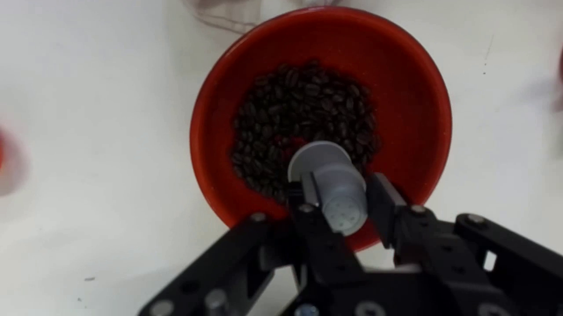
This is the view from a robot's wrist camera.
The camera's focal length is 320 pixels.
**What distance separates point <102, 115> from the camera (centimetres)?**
24.8

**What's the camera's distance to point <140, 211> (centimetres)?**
27.6

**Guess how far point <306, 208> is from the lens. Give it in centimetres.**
12.8

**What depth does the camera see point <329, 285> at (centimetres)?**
8.3

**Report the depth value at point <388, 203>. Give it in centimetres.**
14.2

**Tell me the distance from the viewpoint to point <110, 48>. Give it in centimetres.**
23.3

